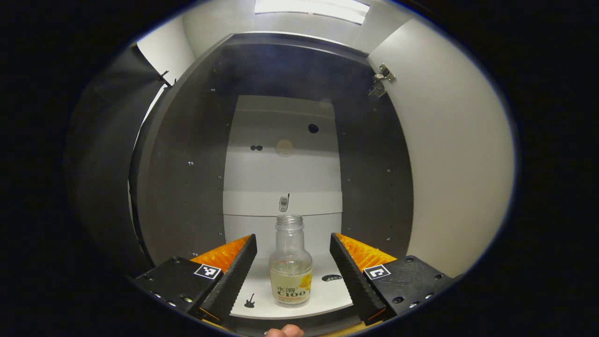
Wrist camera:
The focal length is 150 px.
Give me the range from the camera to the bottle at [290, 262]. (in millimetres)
Approx. 146mm
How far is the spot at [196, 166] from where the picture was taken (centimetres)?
Approx. 19.3cm
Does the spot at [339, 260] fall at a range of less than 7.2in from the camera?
Yes
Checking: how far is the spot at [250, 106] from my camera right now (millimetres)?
Approx. 406mm
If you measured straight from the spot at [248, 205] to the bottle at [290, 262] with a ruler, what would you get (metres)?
Approx. 0.243m
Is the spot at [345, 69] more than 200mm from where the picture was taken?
Yes
